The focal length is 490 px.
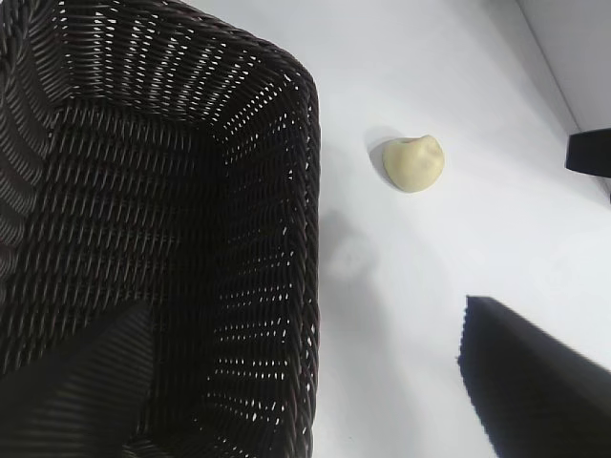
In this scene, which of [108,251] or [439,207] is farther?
[439,207]

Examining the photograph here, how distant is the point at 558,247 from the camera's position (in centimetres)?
57.1

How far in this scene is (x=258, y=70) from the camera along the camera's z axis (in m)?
0.337

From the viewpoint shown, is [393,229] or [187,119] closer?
[187,119]

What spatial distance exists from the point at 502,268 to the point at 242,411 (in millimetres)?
333

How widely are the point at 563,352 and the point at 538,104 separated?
645 mm

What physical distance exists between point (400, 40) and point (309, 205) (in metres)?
0.346

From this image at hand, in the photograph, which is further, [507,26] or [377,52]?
[507,26]

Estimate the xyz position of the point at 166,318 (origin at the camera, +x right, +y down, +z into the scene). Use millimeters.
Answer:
(-102, 72, 350)

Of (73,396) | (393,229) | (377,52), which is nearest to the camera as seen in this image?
(73,396)

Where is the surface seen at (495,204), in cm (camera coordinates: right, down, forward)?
(20.2, -1.3, 54.3)

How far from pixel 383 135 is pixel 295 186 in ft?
0.727

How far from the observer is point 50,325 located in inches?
12.41

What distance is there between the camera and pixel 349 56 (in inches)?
20.24

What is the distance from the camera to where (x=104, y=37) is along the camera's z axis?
1.062 ft

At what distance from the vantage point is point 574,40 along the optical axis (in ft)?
2.194

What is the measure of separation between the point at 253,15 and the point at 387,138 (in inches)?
6.89

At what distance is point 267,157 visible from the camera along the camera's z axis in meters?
0.345

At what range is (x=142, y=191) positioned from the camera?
14.60 inches

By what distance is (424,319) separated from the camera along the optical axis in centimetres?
44.0

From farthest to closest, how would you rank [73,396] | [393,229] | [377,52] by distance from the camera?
[377,52]
[393,229]
[73,396]

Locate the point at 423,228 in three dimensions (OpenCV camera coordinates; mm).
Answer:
(109, 12, 479)

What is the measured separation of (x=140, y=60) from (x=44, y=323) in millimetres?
185
